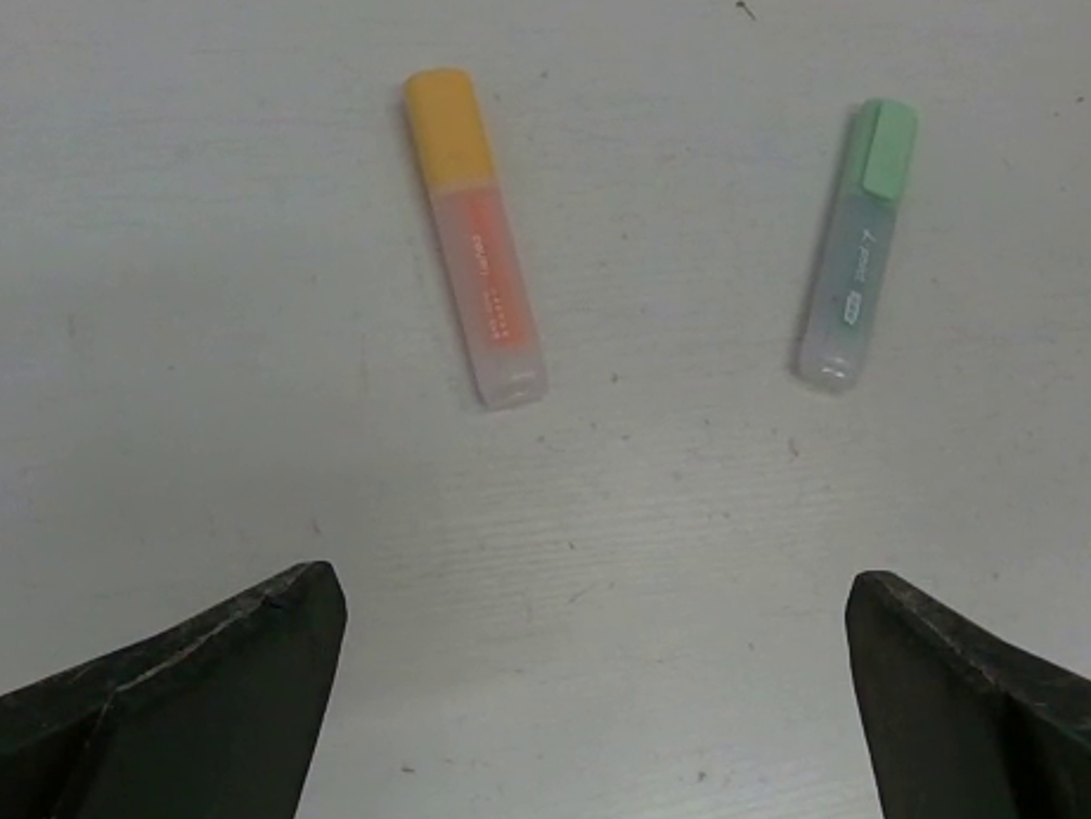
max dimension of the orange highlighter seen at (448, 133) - 11.6 centimetres
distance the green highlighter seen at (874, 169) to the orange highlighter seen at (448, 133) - 15.6 centimetres
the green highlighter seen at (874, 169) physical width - 2.5 centimetres
